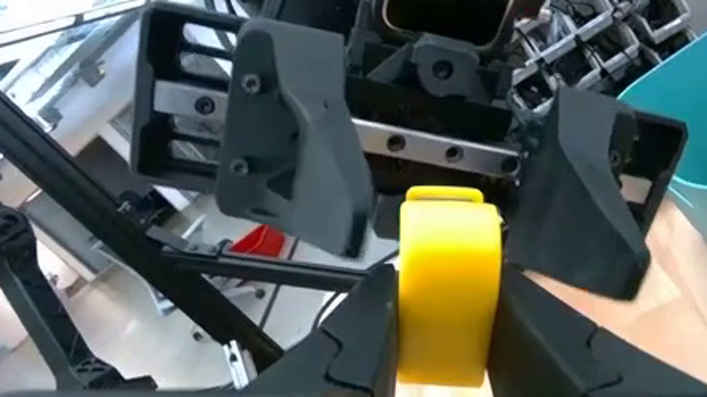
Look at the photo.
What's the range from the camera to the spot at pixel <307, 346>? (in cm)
7.0 cm

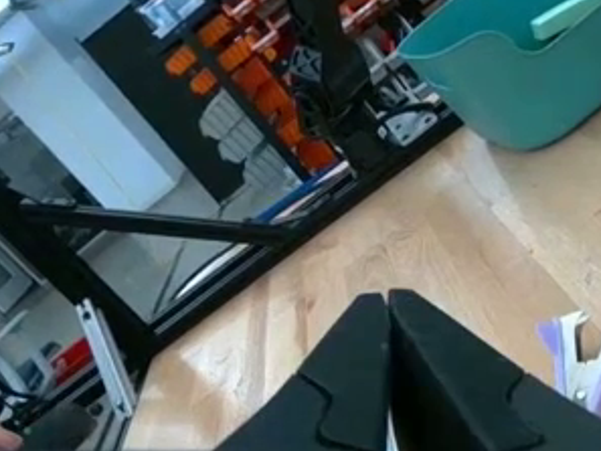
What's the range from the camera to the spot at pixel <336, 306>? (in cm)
57.6 cm

